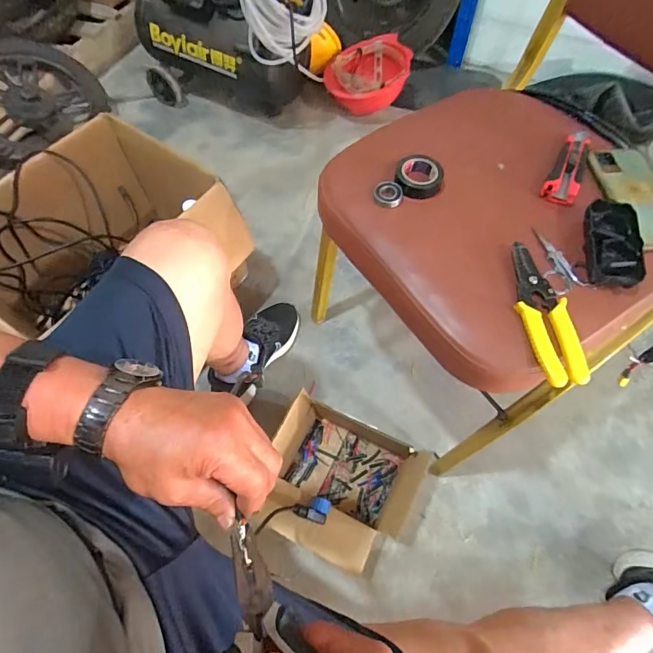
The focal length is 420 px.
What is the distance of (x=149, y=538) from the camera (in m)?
0.38

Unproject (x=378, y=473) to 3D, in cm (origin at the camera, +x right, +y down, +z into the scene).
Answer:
(9.7, 27.5, 78.5)

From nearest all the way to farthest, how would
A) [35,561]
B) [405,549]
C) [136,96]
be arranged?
1. [35,561]
2. [405,549]
3. [136,96]

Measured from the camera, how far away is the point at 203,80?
1172 mm

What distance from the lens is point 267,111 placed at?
3.940 ft

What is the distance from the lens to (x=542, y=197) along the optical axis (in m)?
0.52

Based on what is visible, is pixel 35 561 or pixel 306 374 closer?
pixel 35 561

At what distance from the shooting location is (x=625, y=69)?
1.30 meters

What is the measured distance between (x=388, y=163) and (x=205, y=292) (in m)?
0.27

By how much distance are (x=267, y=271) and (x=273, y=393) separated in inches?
11.52

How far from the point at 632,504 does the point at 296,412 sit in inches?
25.12

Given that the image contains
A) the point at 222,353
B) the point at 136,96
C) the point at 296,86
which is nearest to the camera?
the point at 222,353

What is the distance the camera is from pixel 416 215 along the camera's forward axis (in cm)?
51.4

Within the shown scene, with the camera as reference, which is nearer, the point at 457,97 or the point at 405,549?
the point at 457,97

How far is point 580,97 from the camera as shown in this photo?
1172 mm

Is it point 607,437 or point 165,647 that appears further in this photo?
point 607,437

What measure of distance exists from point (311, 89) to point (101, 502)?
116.2 cm

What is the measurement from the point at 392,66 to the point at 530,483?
1.16 metres

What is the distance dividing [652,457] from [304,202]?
92.8 cm

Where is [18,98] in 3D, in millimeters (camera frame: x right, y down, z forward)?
(-812, -602, 1111)

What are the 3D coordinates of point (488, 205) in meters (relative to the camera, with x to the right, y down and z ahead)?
(0.202, -0.151, 0.525)

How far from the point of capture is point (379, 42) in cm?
119.6

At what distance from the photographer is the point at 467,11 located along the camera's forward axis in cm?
121.8
